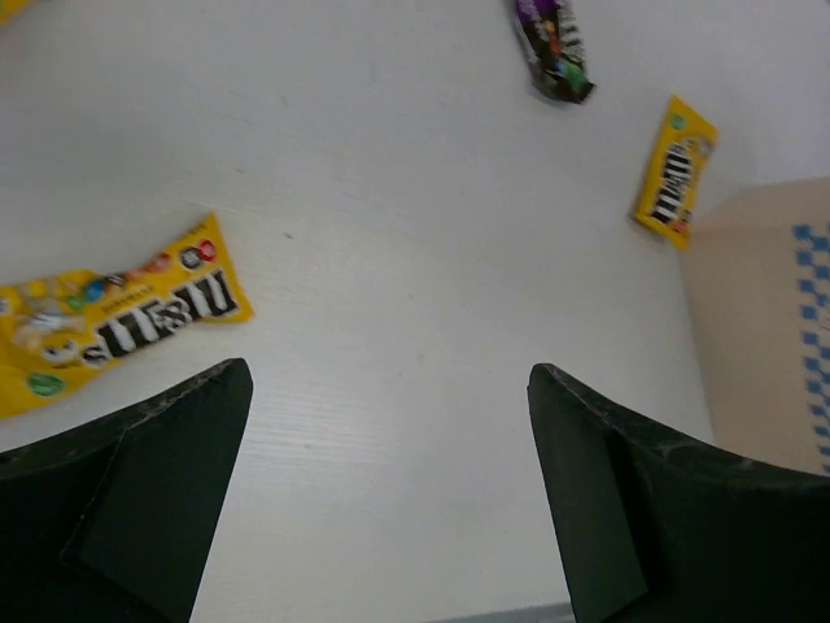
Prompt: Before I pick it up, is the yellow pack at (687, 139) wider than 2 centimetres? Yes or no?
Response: Yes.

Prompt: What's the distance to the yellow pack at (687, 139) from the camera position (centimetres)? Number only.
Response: 47.7

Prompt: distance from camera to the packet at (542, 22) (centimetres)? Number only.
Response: 37.5

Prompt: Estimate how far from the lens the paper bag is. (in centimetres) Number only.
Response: 44.0

